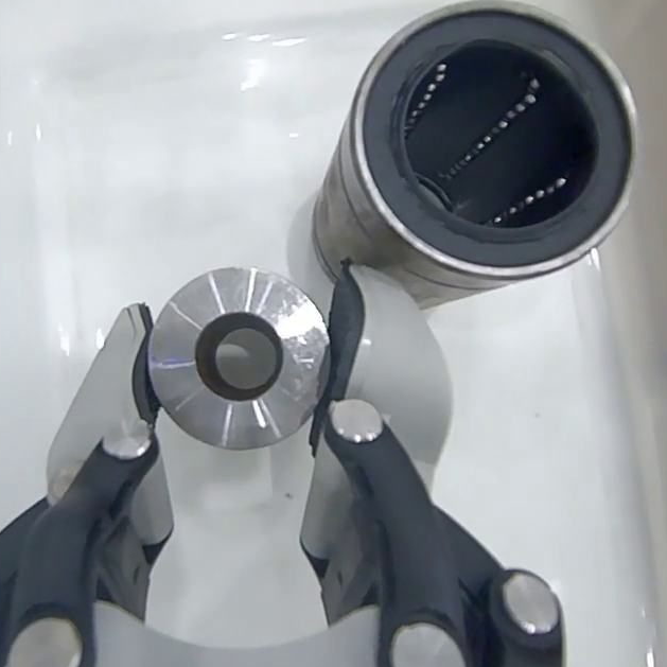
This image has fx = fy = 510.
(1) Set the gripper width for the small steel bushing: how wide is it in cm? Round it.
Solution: 4 centimetres
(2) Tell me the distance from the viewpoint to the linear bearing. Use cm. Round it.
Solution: 12 centimetres
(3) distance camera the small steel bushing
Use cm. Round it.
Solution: 11 centimetres
